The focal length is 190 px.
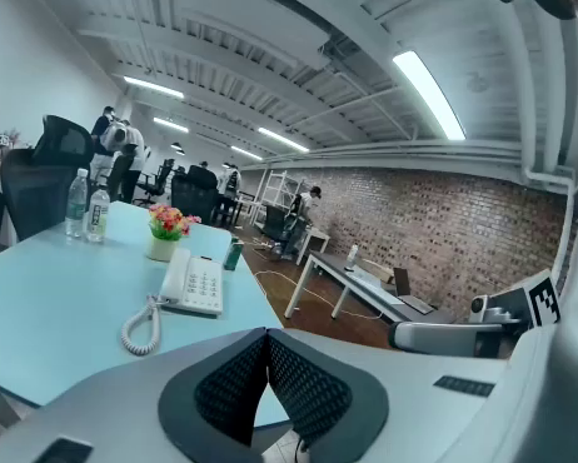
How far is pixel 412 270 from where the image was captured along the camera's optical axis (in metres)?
3.49

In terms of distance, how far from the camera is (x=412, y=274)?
136.52 inches

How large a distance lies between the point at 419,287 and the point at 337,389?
4219mm

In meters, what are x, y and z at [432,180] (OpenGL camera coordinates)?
(3.104, 1.096, -3.556)

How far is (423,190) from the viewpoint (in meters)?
3.69

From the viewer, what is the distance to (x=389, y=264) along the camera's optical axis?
3.95 meters

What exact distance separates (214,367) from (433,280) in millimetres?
4180

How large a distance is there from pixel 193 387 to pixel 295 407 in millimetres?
54

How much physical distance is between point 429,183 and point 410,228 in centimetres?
107.2

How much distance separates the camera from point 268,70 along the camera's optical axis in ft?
10.27

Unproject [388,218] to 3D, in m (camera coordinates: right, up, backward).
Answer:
(2.372, 0.318, -4.281)

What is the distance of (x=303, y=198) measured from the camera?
17.262ft

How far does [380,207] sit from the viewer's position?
14.821 ft

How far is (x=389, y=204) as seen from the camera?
14.223 ft

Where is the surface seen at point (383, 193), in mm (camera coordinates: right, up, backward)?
(2399, 968, -4548)

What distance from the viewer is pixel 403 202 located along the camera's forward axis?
4048 millimetres
